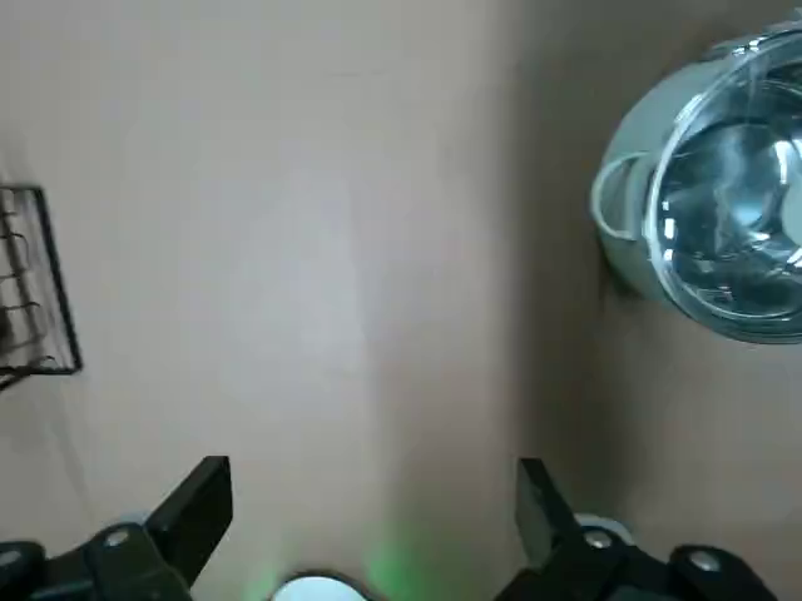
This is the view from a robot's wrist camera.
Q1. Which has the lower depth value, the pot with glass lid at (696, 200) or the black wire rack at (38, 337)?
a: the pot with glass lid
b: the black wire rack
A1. a

